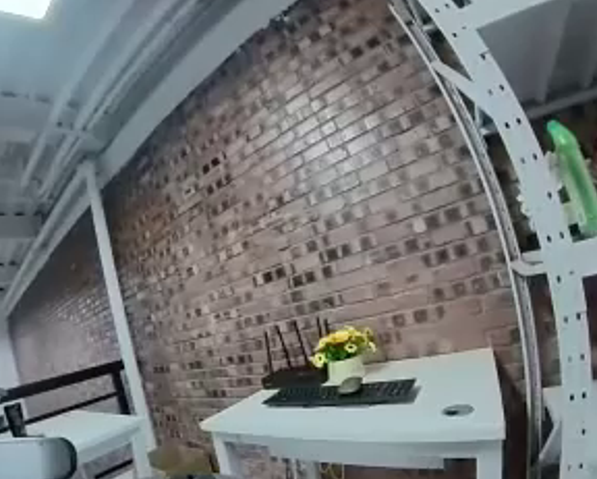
The estimated depth of point <110, 355> from the camera is 211cm.
A string stretched from point <326, 218> to point <218, 390> would measure 108cm.
The estimated depth of point <218, 390> from the camera is 156cm.
Point <189, 106> lies at roughly 179cm from the camera.
Depth-wise, point <326, 218> exceeds point <440, 193> by 20cm.
